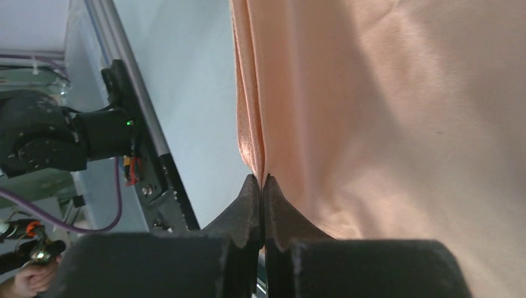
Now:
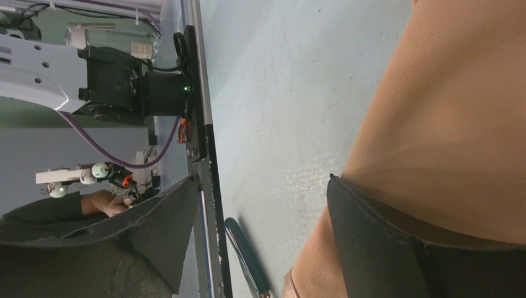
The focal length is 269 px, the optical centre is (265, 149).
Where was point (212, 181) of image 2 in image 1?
[182, 212]
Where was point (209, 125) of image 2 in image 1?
[166, 155]
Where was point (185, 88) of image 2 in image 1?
[127, 123]
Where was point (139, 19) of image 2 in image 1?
[39, 68]
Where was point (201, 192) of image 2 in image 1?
[169, 230]
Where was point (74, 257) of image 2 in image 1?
on the gripper
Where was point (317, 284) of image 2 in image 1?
hidden
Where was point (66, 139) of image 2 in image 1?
out of view
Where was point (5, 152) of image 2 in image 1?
out of view
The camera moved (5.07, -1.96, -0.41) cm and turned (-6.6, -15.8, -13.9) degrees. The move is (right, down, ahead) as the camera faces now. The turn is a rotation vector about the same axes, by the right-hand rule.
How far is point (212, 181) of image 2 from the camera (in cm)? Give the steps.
In image 1: (182, 212)
Lens distortion: small
Corrected for the turn = (182, 212) rotated by (6.6, 15.8, 13.9) degrees = (251, 166)
Parallax in x = 251 − 212 = 39 px
Pixels from centre = 251 − 265 = -14 px
Depth = (focal length × move right − pixels from centre × move ahead) / parallax = (269 × 5.07 − (-14) × (-0.41)) / 39 = (1363.83 − 5.74) / 39 = 1358.09 / 39 = 34.8 cm
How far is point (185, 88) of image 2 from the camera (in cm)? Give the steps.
In image 1: (127, 123)
Lens distortion: small
Corrected for the turn = (127, 123) rotated by (6.6, 15.8, 13.9) degrees = (221, 73)
Parallax in x = 221 − 185 = 36 px
Pixels from centre = 221 − 265 = -44 px
Depth = (focal length × move right − pixels from centre × move ahead) / parallax = (269 × 5.07 − (-44) × (-0.41)) / 36 = (1363.83 − 18.04) / 36 = 1345.79 / 36 = 37.4 cm
